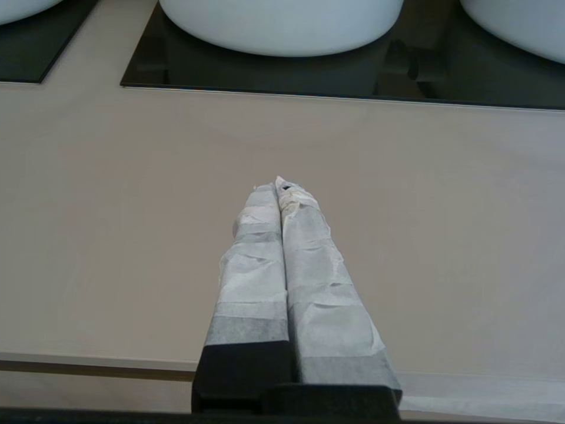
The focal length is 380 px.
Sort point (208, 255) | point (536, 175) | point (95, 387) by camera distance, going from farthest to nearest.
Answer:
point (536, 175) > point (208, 255) > point (95, 387)

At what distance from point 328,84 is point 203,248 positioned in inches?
8.64

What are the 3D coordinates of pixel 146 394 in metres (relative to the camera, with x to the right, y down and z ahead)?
(-0.073, 0.098, 0.197)

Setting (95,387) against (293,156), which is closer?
(95,387)

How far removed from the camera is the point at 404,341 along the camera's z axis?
0.748 feet

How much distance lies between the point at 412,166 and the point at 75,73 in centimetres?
32.8

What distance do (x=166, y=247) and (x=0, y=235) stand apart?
0.117 metres

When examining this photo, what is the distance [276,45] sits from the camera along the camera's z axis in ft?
1.290

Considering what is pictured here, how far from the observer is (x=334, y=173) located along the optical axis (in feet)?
1.010

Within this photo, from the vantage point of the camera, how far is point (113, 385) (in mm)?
198

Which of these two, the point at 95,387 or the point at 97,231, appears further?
the point at 97,231

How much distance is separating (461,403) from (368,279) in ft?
0.269

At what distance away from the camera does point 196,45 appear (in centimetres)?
40.6

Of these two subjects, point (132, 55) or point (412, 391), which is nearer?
point (412, 391)

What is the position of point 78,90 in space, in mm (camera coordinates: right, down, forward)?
(-194, -116, 344)

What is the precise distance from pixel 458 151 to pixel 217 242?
22.1 cm

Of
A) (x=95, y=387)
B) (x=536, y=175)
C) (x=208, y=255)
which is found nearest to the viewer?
(x=95, y=387)

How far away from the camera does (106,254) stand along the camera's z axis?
245 millimetres

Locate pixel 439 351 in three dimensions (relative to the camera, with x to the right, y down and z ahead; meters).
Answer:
(0.090, 0.080, 0.226)

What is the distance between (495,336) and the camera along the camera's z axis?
0.772 feet

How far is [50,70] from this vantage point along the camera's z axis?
0.366 metres

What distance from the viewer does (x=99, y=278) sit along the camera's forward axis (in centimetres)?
23.4

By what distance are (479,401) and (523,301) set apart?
79 millimetres
